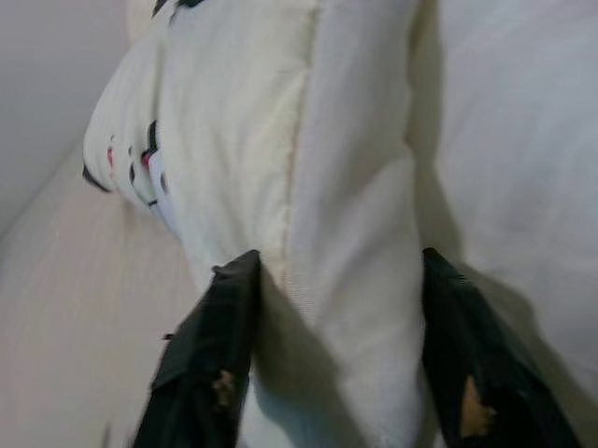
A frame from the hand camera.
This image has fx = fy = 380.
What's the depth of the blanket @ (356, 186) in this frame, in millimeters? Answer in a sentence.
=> The distance between the lens and the blanket @ (356, 186) is 83 mm.
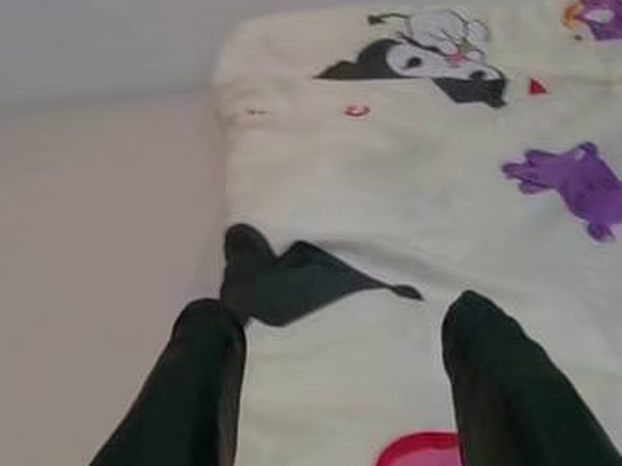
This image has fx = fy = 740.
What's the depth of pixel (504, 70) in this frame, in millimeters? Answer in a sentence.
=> The distance between the lens and pixel (504, 70) is 752 mm.
